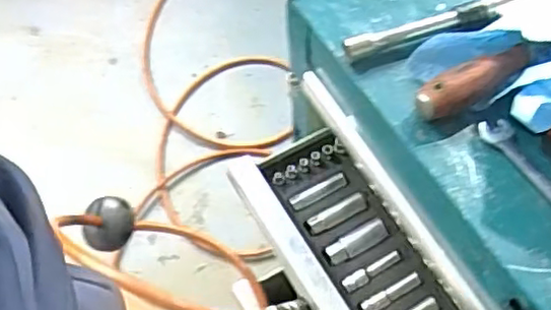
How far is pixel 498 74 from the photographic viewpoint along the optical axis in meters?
0.497

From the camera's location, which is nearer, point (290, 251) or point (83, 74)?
point (290, 251)

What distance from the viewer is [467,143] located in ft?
1.664

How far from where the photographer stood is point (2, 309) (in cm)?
25.0

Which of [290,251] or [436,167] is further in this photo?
[290,251]

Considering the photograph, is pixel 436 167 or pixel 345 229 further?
pixel 345 229

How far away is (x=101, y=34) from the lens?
169.2 centimetres

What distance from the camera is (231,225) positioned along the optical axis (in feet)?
4.859

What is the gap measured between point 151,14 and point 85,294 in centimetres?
138.7

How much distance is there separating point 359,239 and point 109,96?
1137mm

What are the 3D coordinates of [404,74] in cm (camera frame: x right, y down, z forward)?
(10.7, -6.7, 53.6)

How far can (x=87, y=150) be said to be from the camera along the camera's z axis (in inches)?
64.29

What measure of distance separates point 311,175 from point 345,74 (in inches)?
6.56

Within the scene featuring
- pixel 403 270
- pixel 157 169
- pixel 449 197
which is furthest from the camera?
pixel 157 169

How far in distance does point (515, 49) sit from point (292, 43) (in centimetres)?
20.6

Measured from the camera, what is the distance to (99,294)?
390mm

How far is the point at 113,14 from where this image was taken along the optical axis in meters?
1.710

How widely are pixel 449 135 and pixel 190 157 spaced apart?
43.10 inches

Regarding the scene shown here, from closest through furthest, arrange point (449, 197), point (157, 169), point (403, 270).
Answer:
point (449, 197), point (403, 270), point (157, 169)

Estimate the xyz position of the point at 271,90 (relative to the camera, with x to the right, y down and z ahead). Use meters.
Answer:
(-0.008, -0.153, 1.574)

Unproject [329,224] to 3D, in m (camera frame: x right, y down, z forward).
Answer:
(0.054, 0.069, 0.653)

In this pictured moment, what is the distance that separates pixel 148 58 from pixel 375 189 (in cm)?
111.9

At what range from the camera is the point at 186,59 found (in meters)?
1.662
